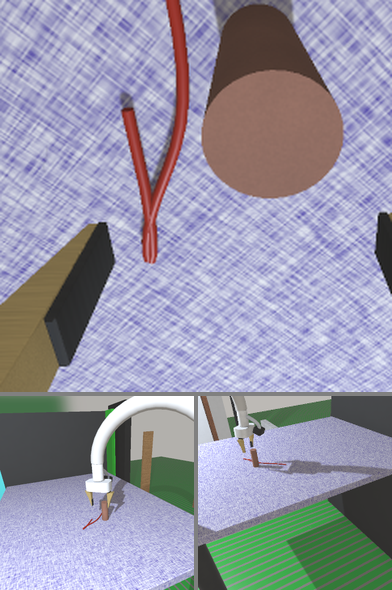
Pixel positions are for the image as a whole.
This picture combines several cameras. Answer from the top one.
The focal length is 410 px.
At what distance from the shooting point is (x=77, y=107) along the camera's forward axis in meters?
0.17

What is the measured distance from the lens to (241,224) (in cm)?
19.0

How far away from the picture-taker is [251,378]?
25.0 centimetres

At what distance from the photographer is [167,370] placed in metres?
0.25

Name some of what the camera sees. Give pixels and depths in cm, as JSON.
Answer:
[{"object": "cylinder", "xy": [268, 108], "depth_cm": 7.4}]

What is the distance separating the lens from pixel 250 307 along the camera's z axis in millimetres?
219

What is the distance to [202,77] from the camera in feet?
0.50

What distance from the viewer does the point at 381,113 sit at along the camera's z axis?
0.15m

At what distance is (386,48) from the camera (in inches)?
5.43
